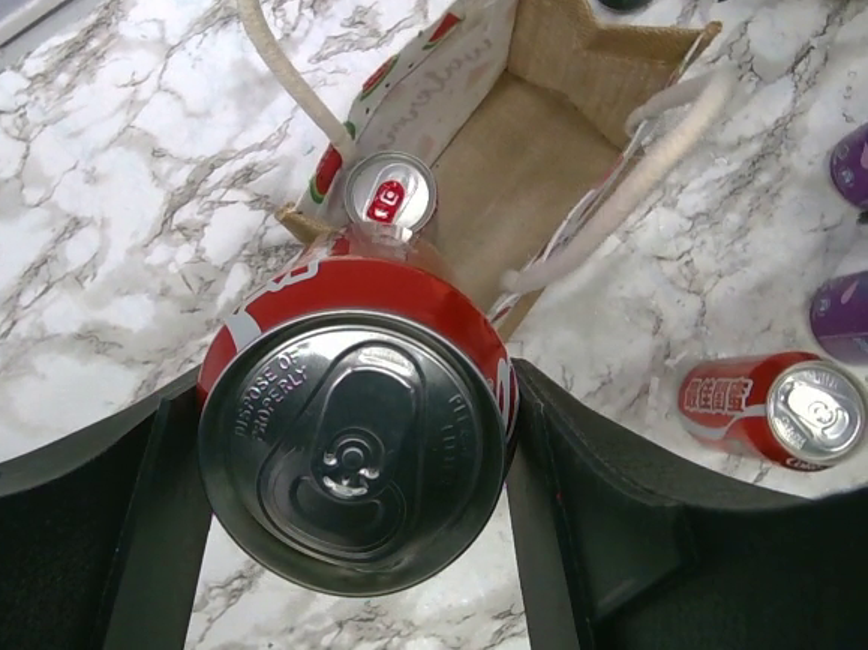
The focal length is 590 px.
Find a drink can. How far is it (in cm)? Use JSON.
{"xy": [786, 409], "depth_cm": 30.6}
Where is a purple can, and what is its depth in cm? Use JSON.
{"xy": [840, 304], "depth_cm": 38.3}
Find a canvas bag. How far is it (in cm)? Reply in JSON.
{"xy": [513, 95], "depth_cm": 46.2}
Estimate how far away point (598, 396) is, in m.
0.43
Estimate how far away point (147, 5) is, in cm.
51.2
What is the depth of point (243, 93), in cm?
49.0
